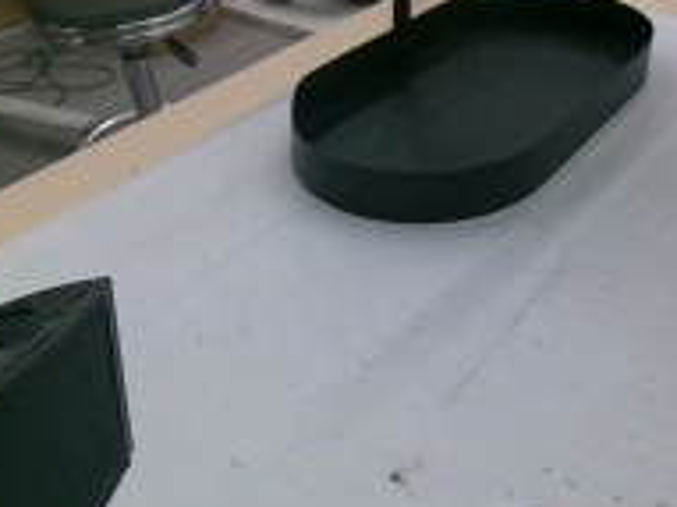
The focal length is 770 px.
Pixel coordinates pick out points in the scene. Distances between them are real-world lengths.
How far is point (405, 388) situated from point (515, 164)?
141 mm

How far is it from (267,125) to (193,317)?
0.583 ft

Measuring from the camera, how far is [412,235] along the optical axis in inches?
14.90

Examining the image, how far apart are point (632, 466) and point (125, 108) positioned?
6.331 ft

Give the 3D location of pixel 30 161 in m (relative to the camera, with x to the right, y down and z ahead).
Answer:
(-0.711, -0.213, 1.871)

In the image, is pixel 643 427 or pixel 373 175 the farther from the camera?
pixel 373 175

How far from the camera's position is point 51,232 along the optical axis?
1.333 feet

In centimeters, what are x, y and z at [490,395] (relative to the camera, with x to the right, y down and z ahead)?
(5.9, 5.4, 29.0)

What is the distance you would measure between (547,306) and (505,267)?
0.105ft

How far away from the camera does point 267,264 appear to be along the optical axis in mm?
369

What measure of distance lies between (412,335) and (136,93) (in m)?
1.270

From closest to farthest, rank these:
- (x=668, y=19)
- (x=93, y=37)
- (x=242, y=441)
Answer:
(x=242, y=441), (x=668, y=19), (x=93, y=37)

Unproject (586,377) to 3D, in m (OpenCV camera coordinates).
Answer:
(0.097, 0.049, 0.292)

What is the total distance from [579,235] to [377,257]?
99 mm

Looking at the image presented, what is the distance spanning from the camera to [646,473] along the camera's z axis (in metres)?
0.254

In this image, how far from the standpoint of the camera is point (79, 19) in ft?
4.132

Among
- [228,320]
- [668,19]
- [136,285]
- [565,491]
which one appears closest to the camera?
[565,491]

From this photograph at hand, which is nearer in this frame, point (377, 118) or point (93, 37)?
point (377, 118)

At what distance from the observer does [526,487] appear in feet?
0.834

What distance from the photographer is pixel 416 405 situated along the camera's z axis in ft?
0.949

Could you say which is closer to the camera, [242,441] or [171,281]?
[242,441]

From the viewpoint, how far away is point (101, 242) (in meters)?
0.395

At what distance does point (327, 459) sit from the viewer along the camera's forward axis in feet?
0.896
